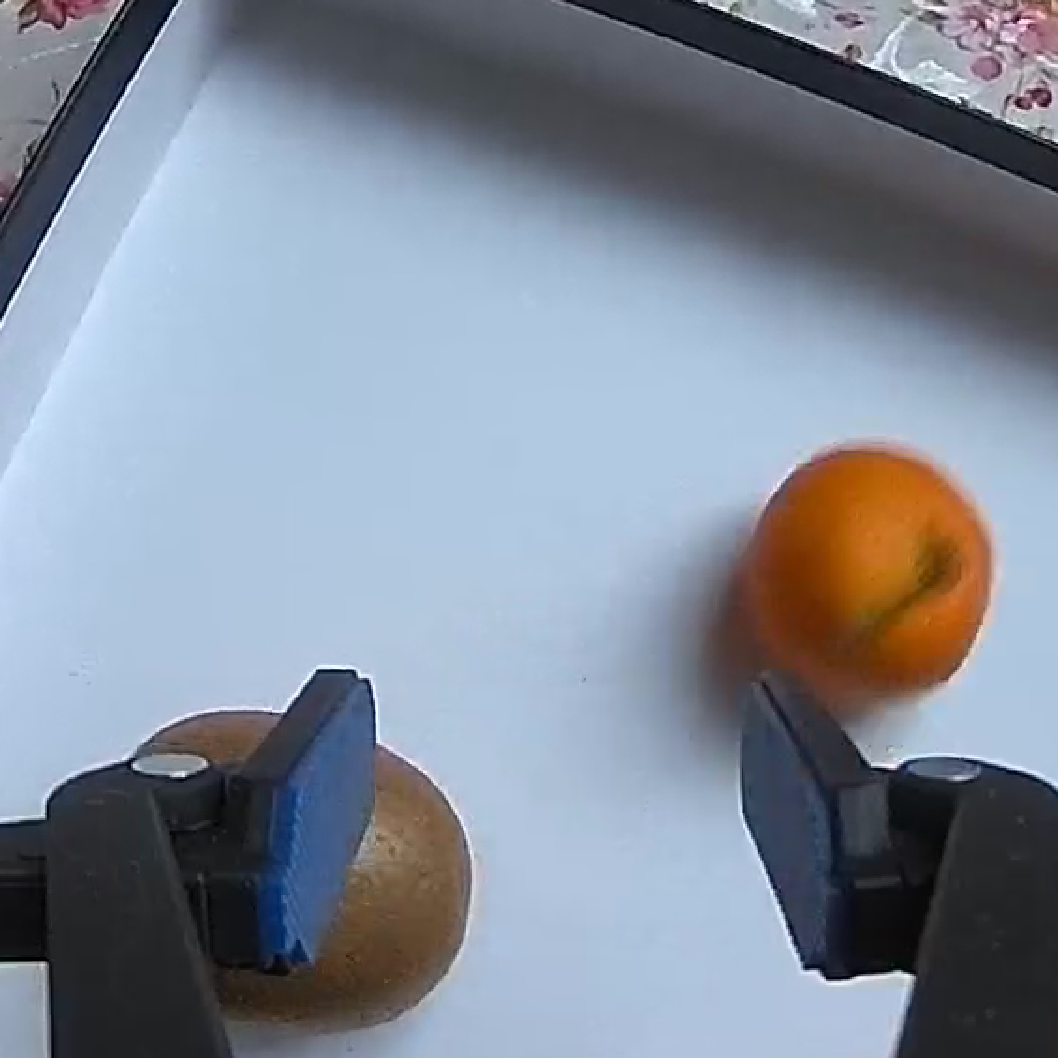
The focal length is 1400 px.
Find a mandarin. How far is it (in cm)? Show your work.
Location: (873, 557)
Edge pixels: (765, 509), (973, 642)
Apparent size = sqrt((973 - 765)^2 + (642 - 509)^2) = 247 px
Physical size: about 4.0 cm
Depth = focal length * physical size / apparent size = 1400 * 4.0 / 247 = 22.7 cm
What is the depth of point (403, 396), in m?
0.25
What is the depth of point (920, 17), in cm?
29.1
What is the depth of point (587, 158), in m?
0.27
